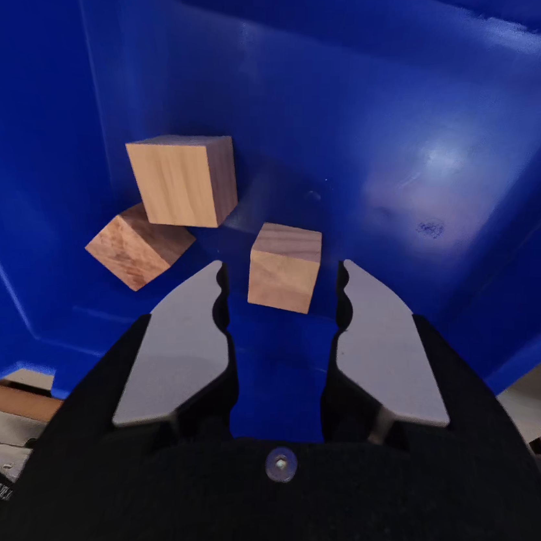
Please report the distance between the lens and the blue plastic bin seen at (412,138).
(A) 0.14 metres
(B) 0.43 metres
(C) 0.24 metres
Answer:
(A)
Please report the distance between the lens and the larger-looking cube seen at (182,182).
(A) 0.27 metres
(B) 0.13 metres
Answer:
(B)
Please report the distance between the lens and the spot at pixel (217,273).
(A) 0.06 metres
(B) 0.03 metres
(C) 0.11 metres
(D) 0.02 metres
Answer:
(C)
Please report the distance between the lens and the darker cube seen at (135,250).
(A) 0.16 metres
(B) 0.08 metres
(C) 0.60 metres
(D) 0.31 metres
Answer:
(A)
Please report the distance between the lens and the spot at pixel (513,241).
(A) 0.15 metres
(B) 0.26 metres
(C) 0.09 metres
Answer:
(A)
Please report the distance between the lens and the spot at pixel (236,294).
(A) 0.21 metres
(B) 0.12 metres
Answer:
(A)
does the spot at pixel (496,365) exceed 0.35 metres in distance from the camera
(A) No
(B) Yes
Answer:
(A)
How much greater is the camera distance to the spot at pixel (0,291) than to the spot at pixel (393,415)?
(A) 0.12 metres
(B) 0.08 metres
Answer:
(B)
